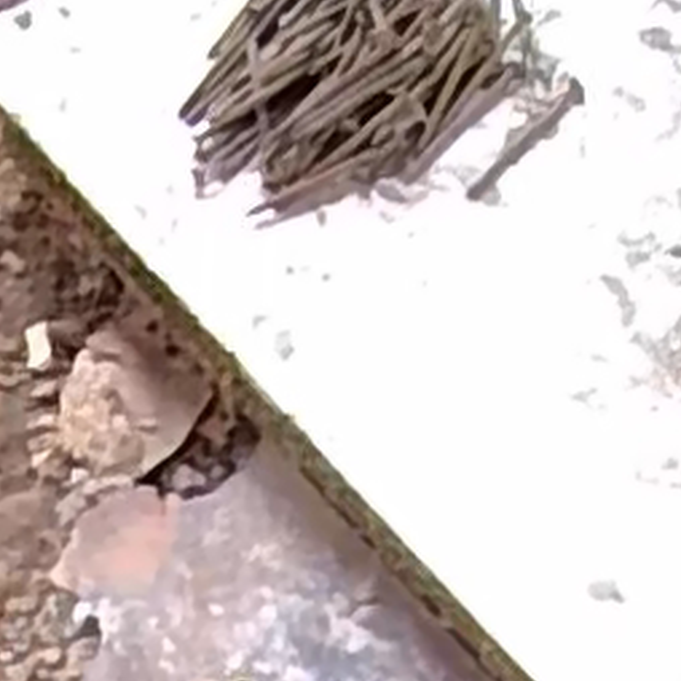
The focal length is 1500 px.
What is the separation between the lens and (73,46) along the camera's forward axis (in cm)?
48.6

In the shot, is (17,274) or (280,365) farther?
(17,274)

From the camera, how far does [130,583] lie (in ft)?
1.45

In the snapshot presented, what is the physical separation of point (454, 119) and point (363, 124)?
1.07 inches

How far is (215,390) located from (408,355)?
0.08 m

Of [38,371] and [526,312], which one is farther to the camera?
[38,371]

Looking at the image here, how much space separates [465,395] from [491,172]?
71 millimetres

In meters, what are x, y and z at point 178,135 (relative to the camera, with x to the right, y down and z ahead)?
(-0.049, -0.062, 0.458)

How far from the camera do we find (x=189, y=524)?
1.463 feet

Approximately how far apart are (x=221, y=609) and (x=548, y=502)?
10.3 cm

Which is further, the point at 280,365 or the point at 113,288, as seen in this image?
the point at 113,288

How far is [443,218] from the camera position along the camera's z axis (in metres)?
0.43

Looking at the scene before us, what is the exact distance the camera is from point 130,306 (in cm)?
49.0

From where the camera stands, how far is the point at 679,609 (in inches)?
14.14

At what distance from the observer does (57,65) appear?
0.48 metres

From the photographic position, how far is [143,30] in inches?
18.88

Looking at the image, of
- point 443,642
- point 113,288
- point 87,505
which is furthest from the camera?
point 113,288

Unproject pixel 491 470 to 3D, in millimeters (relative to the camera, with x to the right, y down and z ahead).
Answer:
(39, 33, 385)

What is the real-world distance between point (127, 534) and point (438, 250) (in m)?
0.12

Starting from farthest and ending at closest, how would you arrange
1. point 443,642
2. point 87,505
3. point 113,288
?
point 113,288 > point 87,505 > point 443,642

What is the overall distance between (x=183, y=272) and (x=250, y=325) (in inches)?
1.21

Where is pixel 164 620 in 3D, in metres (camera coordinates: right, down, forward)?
(-0.048, 0.077, 0.431)

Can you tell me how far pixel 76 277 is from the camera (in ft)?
1.71
